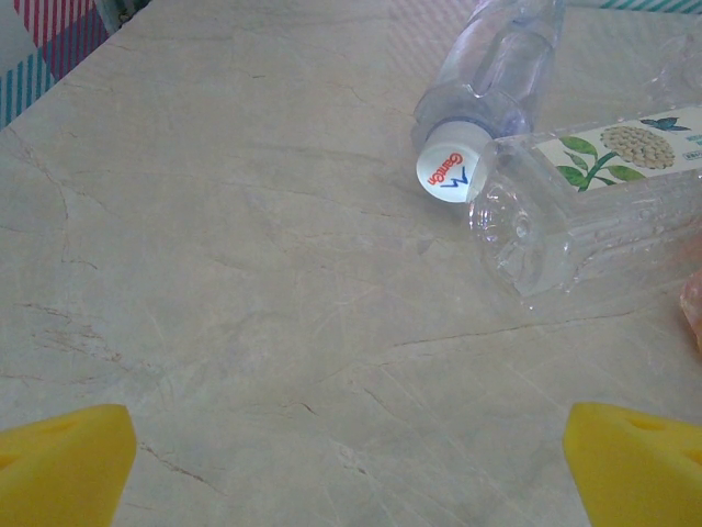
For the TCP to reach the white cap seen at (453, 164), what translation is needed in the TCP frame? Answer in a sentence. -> For the jaws to reach the white cap seen at (453, 164), they need to travel 1.8 inches right, 1.2 inches up and 4.4 inches forward.
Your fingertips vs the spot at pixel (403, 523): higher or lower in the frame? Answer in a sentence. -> The fingertips are higher in the frame.
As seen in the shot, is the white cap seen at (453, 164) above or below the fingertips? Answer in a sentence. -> The white cap seen at (453, 164) appears above the fingertips in the shot.
